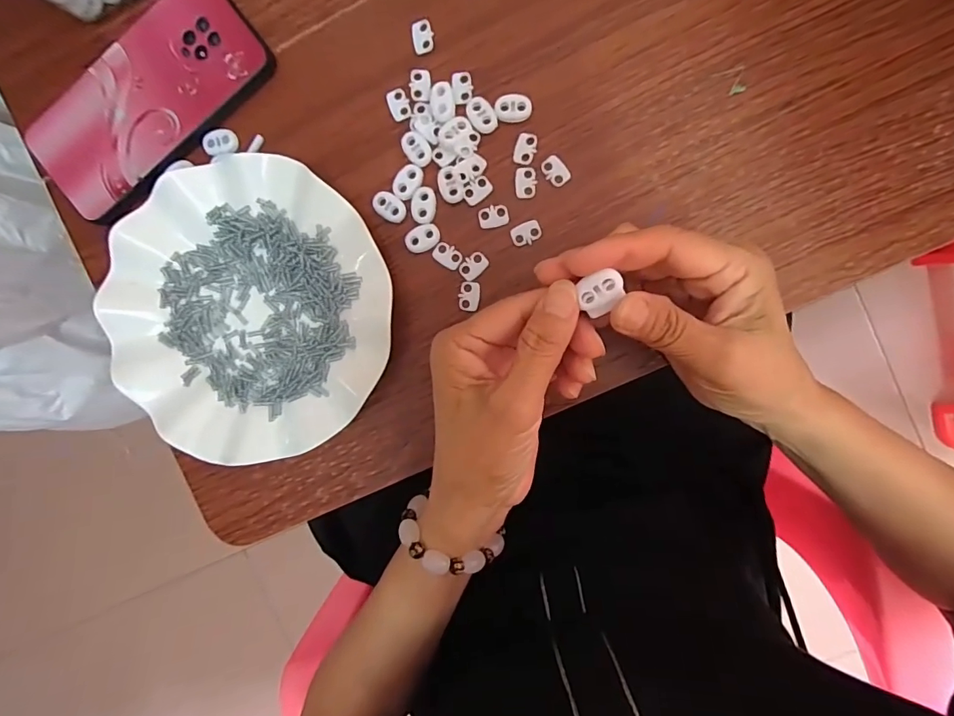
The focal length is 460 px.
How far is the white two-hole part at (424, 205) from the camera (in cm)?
29.4
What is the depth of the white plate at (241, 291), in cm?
29.5
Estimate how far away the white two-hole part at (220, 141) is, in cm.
30.2
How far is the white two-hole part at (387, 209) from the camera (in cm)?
29.6
